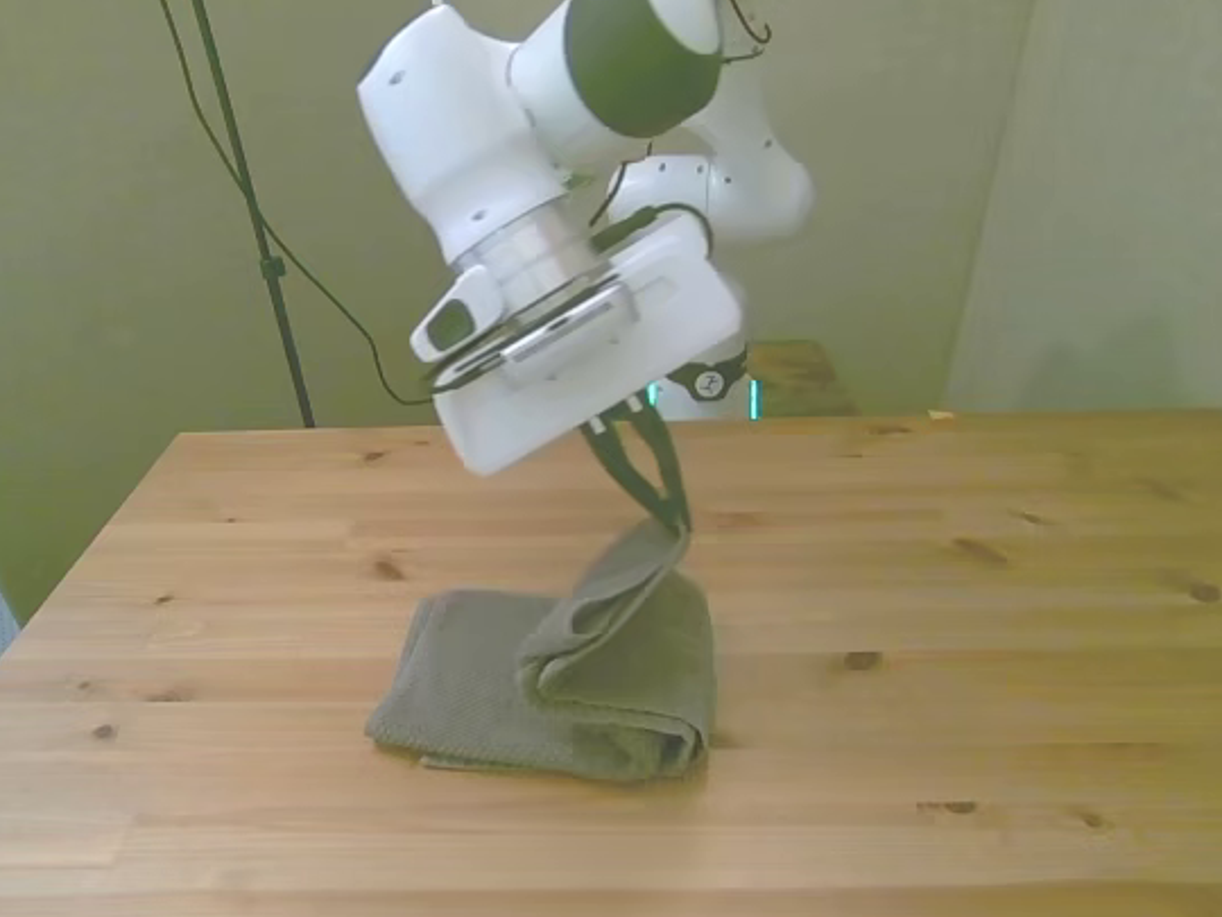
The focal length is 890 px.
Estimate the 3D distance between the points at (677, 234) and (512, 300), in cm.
10.9
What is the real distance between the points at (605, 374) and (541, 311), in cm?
5.7
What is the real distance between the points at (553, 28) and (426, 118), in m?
0.096
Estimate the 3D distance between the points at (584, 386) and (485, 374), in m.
0.063
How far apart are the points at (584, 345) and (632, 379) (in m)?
0.037
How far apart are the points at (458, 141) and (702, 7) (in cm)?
15.7
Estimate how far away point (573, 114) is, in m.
0.530
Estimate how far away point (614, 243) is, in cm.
55.3
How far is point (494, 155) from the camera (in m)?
0.508
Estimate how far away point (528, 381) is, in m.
0.561
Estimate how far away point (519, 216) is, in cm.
51.3
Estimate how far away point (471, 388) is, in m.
0.562
